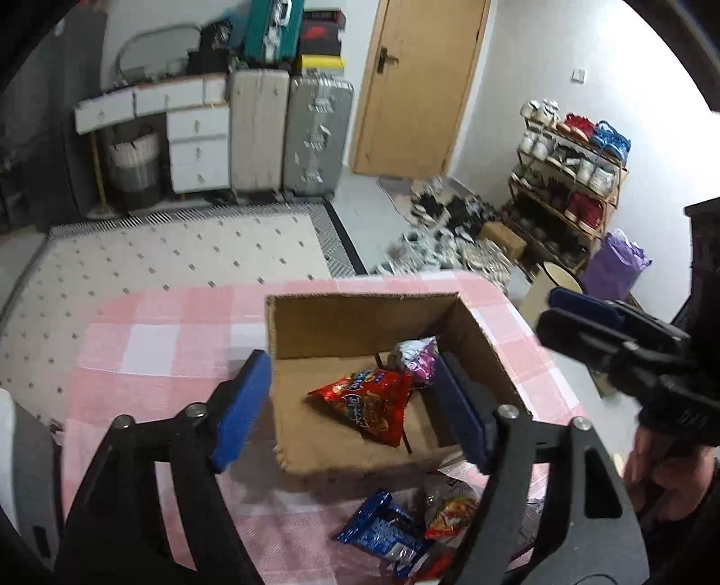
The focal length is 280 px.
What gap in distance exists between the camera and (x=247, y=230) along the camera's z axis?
49.52 inches

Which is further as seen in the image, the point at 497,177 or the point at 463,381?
the point at 497,177

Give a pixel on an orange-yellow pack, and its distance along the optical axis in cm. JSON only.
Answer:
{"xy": [450, 513], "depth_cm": 14.9}

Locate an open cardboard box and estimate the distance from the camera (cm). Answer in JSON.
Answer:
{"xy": [360, 298], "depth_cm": 23.4}

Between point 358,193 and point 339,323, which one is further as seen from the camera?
point 358,193

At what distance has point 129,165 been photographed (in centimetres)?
99.9

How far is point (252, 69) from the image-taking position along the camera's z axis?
0.989 m

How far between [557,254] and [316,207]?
1427 millimetres

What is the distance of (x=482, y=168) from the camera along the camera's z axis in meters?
2.070

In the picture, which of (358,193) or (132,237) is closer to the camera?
(132,237)

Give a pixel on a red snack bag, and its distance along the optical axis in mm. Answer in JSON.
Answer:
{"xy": [369, 405], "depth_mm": 229}

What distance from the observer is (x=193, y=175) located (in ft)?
4.068

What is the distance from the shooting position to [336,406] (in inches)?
9.39

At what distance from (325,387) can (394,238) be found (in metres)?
1.276

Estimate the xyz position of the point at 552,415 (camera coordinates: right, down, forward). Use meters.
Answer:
(0.265, 0.168, 0.271)

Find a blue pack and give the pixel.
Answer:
[383, 533]

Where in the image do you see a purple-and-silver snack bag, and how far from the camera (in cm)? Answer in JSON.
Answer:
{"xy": [416, 356], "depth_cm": 24.7}

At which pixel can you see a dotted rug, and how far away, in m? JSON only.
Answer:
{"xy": [180, 261], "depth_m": 1.006}

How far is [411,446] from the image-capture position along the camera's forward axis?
9.26 inches

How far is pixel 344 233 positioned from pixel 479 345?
1.203m

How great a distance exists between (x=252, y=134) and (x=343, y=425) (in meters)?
1.434

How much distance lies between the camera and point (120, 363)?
223 mm

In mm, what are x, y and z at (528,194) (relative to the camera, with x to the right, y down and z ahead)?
(1080, -584, 1404)
